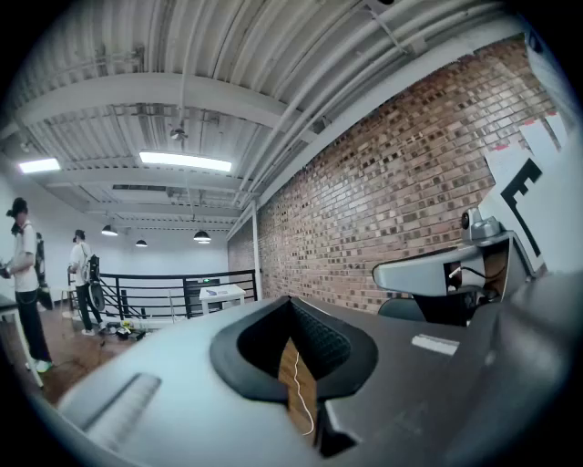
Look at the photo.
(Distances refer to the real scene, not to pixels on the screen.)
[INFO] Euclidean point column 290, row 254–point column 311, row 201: 0.86 m
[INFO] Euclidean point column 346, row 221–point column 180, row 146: 2.72 m
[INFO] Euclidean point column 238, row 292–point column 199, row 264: 5.53 m
